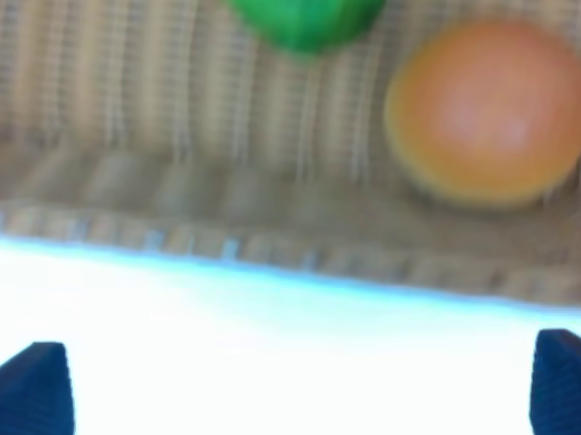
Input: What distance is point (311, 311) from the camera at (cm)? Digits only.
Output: 25.9
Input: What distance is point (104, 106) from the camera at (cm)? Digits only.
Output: 24.4
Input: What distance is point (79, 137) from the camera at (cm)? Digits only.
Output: 24.4
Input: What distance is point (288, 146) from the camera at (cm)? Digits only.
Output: 24.6
